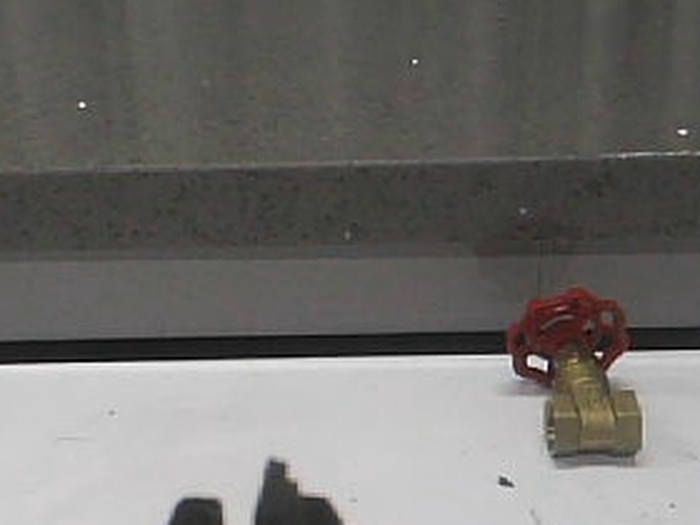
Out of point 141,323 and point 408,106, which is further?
point 408,106

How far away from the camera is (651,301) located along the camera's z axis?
0.582 meters

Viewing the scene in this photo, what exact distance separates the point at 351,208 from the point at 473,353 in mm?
93

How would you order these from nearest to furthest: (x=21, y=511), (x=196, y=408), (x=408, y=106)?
(x=21, y=511) → (x=196, y=408) → (x=408, y=106)

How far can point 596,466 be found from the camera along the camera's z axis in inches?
19.13

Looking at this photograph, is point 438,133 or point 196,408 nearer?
point 196,408

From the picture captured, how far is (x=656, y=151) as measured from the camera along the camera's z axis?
546 millimetres

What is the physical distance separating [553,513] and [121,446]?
17.4 centimetres

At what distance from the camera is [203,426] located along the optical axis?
0.512 meters

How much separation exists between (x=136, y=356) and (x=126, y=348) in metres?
0.011

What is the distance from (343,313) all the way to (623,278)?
12.9 cm

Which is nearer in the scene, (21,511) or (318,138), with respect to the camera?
(21,511)

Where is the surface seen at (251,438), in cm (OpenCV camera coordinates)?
(-4.1, 7.3, 50.3)

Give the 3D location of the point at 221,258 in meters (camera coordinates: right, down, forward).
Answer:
(-0.059, -0.002, 0.561)

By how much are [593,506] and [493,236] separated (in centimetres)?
14.3

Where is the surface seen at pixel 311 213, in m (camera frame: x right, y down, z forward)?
(-0.017, -0.022, 0.548)

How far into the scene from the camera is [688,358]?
570mm

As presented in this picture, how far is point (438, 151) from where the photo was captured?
0.555 m

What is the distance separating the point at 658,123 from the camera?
1.927 ft

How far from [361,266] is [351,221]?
0.087ft

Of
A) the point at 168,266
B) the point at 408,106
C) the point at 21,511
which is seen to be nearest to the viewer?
the point at 21,511

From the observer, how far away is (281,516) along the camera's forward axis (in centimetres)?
11.3

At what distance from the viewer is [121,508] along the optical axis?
0.454 m
